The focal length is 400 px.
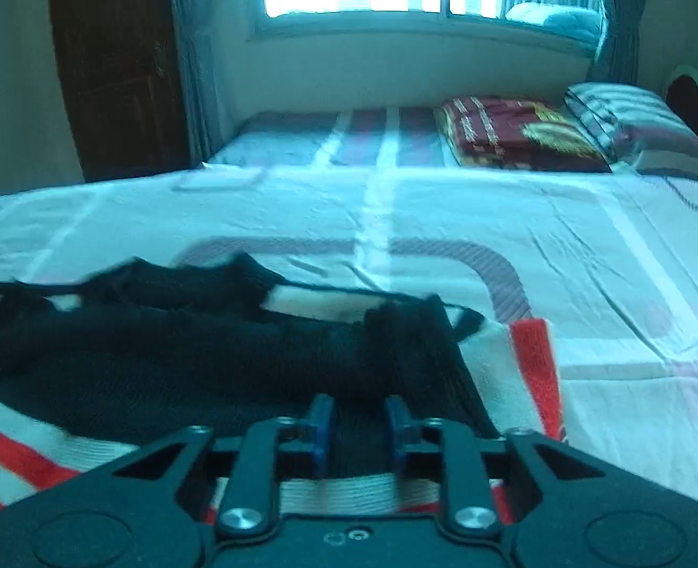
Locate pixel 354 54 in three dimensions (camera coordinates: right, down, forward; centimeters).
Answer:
(1.8, -99.4, 150.1)

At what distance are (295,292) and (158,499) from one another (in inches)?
7.26

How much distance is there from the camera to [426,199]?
1.113 feet

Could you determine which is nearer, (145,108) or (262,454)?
(262,454)

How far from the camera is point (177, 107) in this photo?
1673 millimetres

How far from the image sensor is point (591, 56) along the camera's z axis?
1.33m

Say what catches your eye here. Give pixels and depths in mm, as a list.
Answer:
- dark door (115, 67): 1537 mm
- striped pillow (630, 115): 976 mm
- sheet (608, 322): 212 mm
- red blanket (513, 130): 1050 mm

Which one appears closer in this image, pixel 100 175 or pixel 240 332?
pixel 240 332

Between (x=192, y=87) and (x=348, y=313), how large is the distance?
5.688 feet

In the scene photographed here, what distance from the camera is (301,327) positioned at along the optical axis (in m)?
0.20

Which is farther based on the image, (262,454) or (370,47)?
(370,47)

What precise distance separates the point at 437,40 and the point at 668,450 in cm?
172.3

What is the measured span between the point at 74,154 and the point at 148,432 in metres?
2.44

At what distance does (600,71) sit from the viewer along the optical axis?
130.0 cm

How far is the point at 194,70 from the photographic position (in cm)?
146.8

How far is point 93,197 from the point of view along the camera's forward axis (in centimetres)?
40.6

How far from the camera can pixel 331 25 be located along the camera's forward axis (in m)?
1.44

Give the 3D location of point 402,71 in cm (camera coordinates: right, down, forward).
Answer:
(22.1, -92.4, 152.3)
